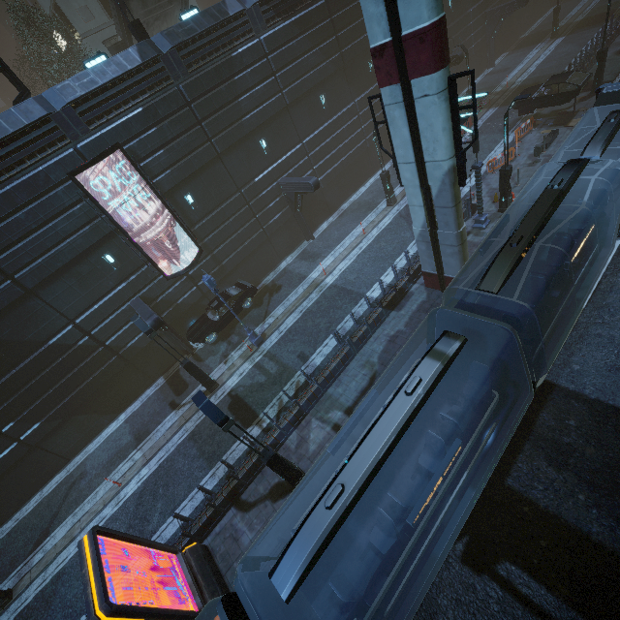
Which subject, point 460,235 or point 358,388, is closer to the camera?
point 460,235

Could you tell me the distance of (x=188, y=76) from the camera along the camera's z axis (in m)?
16.5

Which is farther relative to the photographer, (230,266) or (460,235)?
(230,266)

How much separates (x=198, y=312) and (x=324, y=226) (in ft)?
38.5

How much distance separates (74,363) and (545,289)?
2108 cm

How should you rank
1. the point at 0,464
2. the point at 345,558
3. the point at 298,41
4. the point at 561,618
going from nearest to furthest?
the point at 345,558 < the point at 561,618 < the point at 0,464 < the point at 298,41

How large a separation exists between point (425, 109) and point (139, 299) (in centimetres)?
1607

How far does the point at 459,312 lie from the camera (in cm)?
817

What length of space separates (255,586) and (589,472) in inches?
400

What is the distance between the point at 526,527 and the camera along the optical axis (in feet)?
30.2

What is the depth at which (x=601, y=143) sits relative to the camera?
10.7 meters

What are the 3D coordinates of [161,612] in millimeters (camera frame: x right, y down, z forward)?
(-3697, 7526, 7707)

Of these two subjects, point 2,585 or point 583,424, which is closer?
point 583,424

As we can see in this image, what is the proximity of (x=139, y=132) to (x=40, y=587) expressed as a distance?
21092 mm

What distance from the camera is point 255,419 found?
574 inches

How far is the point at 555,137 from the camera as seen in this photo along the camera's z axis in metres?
19.8

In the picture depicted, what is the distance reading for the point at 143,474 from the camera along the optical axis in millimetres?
15094

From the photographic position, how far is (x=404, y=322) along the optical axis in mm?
14891

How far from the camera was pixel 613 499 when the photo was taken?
29.1 ft

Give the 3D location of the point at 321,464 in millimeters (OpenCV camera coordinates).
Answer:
(427, 5919, 11875)

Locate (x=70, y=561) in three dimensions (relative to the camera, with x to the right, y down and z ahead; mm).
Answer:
(-10429, 10935, 13484)

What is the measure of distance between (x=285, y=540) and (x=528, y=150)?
25.5 meters

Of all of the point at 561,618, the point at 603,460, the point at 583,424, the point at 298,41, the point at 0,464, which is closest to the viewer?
the point at 561,618
